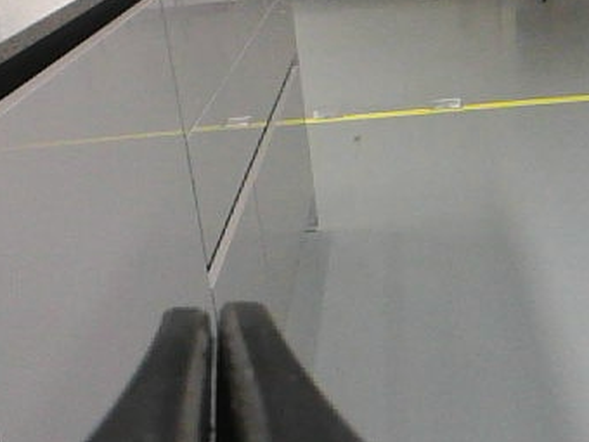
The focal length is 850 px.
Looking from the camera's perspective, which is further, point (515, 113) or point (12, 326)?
point (515, 113)

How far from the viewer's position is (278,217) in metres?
1.724

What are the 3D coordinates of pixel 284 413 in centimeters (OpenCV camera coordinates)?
(-0.1, 2.0, 9.1)

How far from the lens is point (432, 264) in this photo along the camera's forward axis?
6.939 ft

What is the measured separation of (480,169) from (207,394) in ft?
8.591

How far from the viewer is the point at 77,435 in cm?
70.2

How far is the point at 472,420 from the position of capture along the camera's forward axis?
5.162ft

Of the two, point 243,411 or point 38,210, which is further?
point 38,210

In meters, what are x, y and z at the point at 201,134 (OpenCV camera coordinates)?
(-0.123, -0.115, 1.127)

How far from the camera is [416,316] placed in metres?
1.907

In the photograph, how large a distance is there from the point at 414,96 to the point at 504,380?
192.1 centimetres

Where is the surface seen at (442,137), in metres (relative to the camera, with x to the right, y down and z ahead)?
(0.494, -0.281, 2.934)

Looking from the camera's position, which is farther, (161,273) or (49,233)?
(161,273)

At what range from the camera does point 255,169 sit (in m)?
1.506

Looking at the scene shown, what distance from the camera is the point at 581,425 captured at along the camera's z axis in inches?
60.69

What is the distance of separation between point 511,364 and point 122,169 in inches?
43.70

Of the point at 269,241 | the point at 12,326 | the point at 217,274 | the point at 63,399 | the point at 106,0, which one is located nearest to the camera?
the point at 12,326

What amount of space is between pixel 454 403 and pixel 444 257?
22.91 inches

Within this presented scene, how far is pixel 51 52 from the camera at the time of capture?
2.304 ft

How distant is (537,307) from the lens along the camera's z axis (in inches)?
74.61

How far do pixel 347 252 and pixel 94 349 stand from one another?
150.9 centimetres

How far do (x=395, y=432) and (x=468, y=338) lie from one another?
0.334 meters

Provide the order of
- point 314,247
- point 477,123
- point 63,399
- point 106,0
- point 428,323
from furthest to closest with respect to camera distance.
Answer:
1. point 477,123
2. point 314,247
3. point 428,323
4. point 106,0
5. point 63,399
